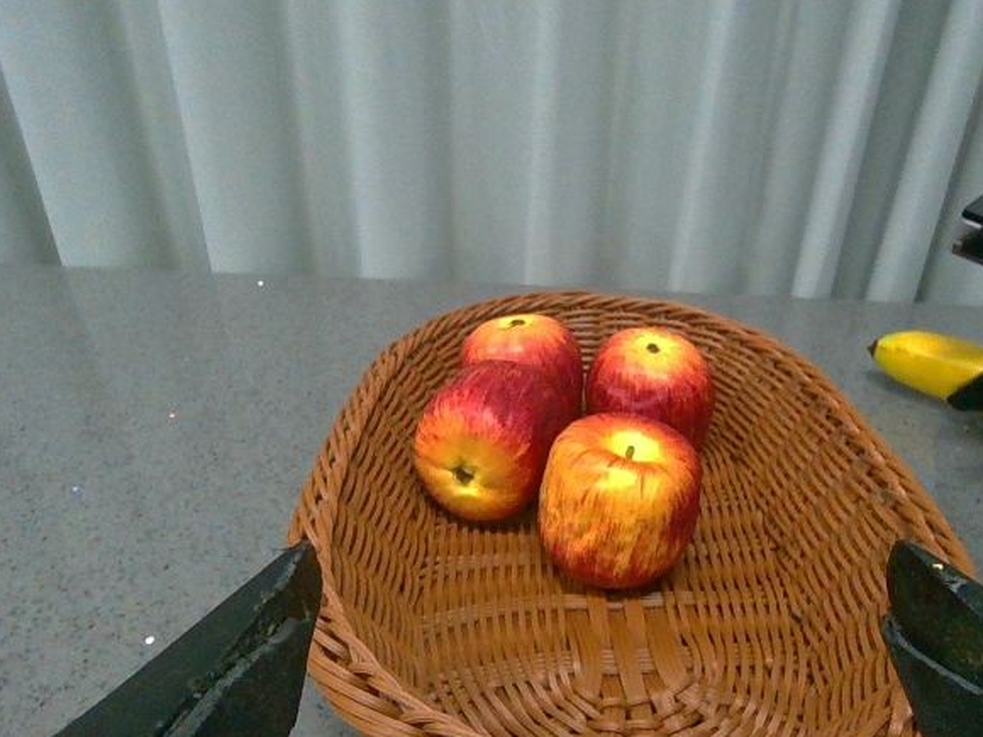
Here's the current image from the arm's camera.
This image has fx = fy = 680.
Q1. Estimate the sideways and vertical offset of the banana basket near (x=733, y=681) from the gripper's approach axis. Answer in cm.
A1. right: 6.5 cm; down: 14.0 cm

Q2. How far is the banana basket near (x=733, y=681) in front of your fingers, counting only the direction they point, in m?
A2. 0.087 m

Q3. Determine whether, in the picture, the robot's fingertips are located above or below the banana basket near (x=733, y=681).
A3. above

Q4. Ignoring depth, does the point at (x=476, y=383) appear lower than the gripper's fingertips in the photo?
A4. no

